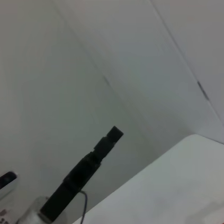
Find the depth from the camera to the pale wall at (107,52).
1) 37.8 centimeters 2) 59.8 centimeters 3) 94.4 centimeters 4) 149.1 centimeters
3
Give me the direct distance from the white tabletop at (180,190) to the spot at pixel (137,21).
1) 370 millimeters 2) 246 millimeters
1
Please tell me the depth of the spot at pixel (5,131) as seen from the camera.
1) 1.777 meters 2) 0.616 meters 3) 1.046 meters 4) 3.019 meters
3
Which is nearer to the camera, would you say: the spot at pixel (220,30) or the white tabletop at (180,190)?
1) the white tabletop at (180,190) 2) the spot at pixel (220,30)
2
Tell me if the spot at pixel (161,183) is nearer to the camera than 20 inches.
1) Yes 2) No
2
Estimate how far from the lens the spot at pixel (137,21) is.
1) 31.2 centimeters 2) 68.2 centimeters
2
